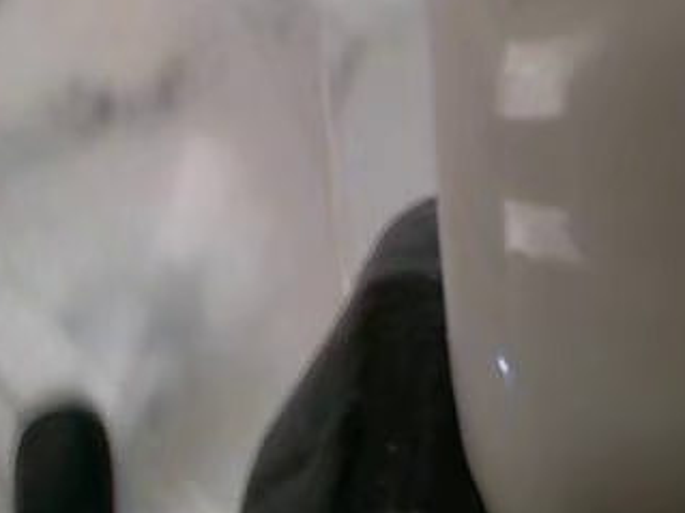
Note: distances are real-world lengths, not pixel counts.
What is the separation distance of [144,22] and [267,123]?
0.428 ft

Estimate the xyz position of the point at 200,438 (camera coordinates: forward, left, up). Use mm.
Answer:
(683, 104, -135)

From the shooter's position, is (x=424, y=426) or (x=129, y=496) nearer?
(x=424, y=426)

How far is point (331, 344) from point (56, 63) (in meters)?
0.697

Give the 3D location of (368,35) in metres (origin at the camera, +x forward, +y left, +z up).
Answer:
(0.672, -0.020, 0.174)

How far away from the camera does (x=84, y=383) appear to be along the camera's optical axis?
0.698 meters

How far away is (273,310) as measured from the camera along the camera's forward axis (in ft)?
2.221

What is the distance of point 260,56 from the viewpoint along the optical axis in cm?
68.3

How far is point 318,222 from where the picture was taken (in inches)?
26.51

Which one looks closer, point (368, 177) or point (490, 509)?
point (490, 509)

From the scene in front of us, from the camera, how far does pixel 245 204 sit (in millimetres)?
682

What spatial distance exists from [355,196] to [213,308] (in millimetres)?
137

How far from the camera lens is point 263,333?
678 millimetres

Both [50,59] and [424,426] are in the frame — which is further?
[50,59]

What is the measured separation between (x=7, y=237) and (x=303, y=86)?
0.260 m

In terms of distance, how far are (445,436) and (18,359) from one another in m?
0.698

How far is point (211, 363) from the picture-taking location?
0.683m

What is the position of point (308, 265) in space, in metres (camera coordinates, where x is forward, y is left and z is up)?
(0.674, 0.025, -0.006)

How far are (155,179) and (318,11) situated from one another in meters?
0.183

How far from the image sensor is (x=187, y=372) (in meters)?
0.686

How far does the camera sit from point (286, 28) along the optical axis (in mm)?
681
